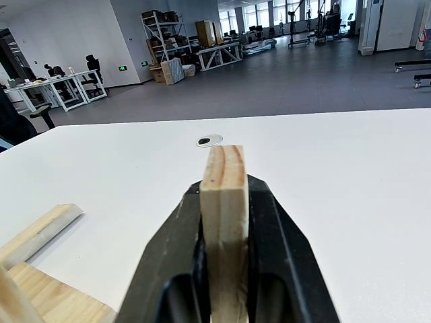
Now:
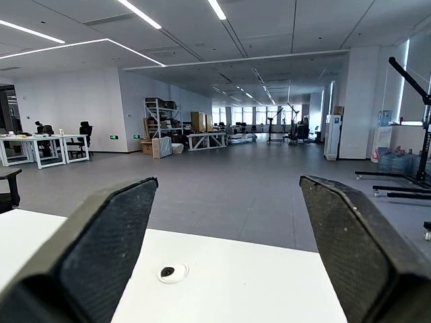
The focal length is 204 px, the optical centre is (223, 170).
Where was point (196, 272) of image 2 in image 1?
[230, 138]
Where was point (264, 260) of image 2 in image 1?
[294, 122]
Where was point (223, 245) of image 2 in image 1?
[252, 119]
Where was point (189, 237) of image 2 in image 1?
[218, 119]
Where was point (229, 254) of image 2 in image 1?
[258, 124]
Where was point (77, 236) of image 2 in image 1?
on the gripper
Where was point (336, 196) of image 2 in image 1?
on the gripper
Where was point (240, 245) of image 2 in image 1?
[269, 117]
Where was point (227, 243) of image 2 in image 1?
[256, 118]
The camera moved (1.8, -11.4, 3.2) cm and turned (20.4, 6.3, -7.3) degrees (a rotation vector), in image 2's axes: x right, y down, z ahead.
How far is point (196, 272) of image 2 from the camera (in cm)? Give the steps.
Same point in image 1: (230, 138)
Lens distortion: small
Corrected for the turn = (230, 138) rotated by (-20.4, -6.3, 7.3) degrees = (207, 211)
Shift in y = 211 - 272 = -61 px
Pixels from centre = 211 - 170 = 41 px
Depth = (focal length * move down - pixels from centre * move ahead) / shift = (204 * (-11.4) - 41 * 3.2) / (-61) = (-2325.6 - 131.2) / (-61) = -2456.8 / (-61) = 40.3 cm
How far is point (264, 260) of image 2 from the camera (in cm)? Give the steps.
Same point in image 1: (294, 122)
Lens distortion: small
Corrected for the turn = (294, 122) rotated by (-20.4, -6.3, 7.3) degrees = (270, 203)
Shift in y = 203 - 260 = -57 px
Pixels from centre = 203 - 170 = 33 px
Depth = (focal length * move down - pixels from centre * move ahead) / shift = (204 * (-11.4) - 33 * 3.2) / (-57) = (-2325.6 - 105.6) / (-57) = -2431.2 / (-57) = 42.7 cm
